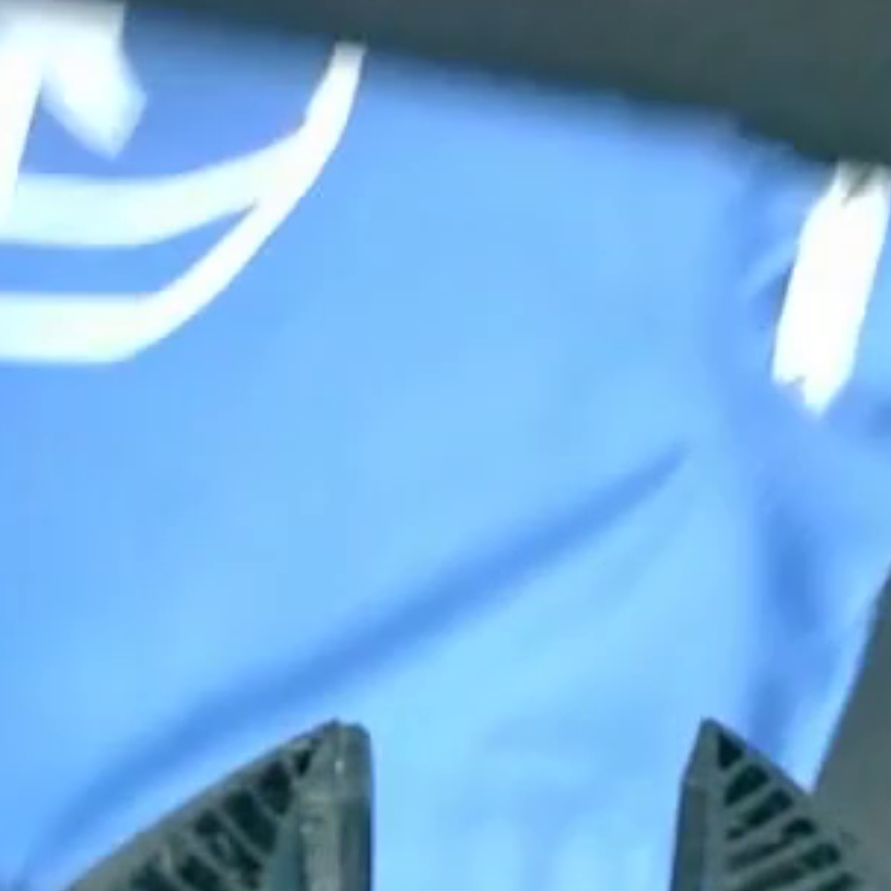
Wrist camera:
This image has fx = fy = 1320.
Does the right side of the frame lie nearer to the blue shirt at (27,404) than the left side does? Format: JSON
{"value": "no"}
To push the white label at (845,227) off the nearer of the photo's left and right edges, which side of it do I poke, right or left? Format: JSON
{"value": "left"}
